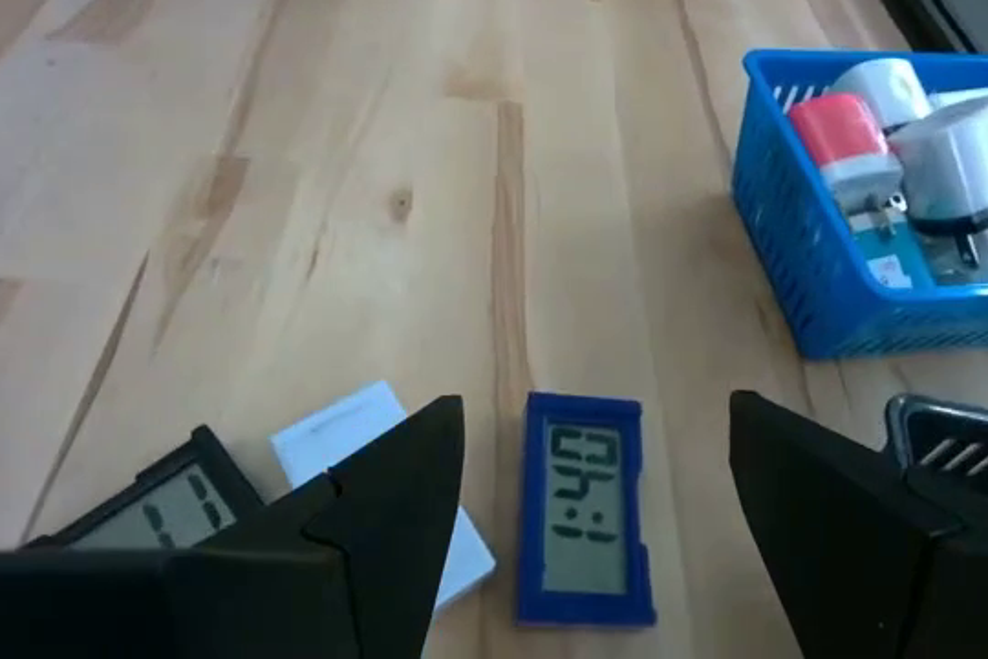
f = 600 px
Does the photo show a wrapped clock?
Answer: no
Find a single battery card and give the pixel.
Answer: The camera can't see the single battery card from here.
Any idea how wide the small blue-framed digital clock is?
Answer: 3.2 cm
